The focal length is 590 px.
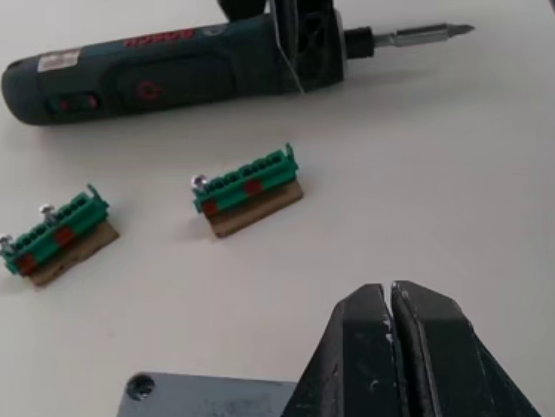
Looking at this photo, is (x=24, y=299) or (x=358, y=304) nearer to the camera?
(x=358, y=304)

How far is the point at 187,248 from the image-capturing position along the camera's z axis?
0.262m

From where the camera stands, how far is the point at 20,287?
0.262m

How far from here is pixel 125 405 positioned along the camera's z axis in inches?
6.16

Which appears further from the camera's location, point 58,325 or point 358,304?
point 58,325

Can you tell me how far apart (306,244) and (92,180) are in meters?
0.114

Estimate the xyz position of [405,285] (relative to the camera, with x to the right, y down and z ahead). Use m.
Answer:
(0.019, 0.012, 0.086)

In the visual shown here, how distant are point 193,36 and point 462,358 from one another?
0.256m

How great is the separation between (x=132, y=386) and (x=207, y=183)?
115mm

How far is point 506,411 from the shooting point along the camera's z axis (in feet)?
0.206

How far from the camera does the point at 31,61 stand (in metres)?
0.306

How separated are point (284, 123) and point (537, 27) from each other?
159 millimetres

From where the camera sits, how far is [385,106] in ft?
0.981

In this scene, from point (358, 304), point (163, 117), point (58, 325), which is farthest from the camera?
point (163, 117)

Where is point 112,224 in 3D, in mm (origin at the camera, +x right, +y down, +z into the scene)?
(-75, 8, 276)

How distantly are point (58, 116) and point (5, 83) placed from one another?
0.029 m

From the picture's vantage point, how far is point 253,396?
0.503 ft

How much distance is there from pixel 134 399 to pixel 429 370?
0.111m

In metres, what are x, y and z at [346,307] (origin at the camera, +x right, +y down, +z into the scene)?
(0.010, 0.014, 0.080)

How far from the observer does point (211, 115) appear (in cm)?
31.1

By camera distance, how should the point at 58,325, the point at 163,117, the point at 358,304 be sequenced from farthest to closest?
the point at 163,117
the point at 58,325
the point at 358,304

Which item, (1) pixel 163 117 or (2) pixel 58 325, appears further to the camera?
(1) pixel 163 117

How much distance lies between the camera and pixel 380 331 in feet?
0.242
